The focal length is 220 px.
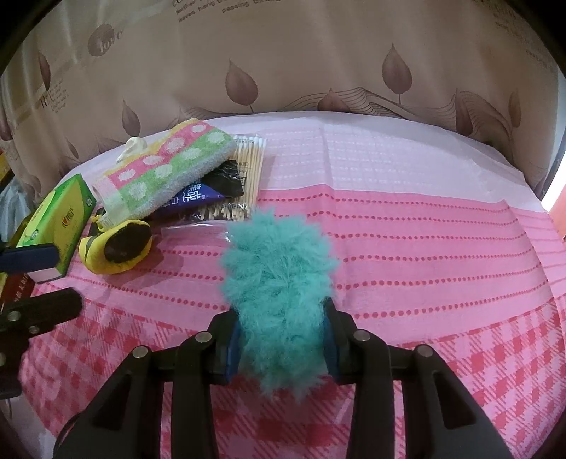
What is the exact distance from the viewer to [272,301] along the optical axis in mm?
96

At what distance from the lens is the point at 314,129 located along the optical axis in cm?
27.0

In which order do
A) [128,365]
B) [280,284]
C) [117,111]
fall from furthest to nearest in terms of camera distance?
[117,111], [280,284], [128,365]

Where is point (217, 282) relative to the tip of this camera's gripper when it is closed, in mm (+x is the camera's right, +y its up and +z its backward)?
(-44, 8, -11)

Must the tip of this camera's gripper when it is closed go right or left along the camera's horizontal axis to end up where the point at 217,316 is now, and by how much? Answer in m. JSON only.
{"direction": "left", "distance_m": 0.030}

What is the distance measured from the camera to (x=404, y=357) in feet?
0.213

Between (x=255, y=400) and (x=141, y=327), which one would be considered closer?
(x=255, y=400)

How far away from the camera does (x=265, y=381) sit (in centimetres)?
8.3

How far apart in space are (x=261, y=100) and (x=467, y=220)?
13.25 inches

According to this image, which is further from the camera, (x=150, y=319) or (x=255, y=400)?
(x=150, y=319)

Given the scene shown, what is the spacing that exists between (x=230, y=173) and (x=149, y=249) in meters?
0.097

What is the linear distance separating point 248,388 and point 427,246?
15.5 cm

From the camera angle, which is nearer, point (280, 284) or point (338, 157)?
point (280, 284)

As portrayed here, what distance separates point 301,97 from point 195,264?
298 millimetres

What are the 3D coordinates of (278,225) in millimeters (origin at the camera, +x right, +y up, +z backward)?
(-2, 7, -112)

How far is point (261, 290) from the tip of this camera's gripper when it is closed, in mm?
35

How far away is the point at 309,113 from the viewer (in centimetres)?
30.8

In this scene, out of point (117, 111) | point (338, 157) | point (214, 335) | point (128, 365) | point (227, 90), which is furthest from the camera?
point (117, 111)

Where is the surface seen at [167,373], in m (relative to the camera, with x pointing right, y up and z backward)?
(-0.043, -0.050, -0.062)

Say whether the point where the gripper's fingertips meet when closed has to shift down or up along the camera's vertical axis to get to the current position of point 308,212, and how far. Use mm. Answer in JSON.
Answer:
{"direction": "up", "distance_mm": 58}

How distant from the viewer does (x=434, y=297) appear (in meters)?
0.114

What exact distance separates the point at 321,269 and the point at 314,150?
17.5 centimetres

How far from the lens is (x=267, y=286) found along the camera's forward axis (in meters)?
0.099

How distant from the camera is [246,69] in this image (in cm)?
25.0

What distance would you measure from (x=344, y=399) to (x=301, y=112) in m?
0.366

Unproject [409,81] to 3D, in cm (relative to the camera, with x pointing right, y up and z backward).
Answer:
(21.1, 26.1, -24.2)

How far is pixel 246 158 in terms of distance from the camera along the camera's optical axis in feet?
0.619
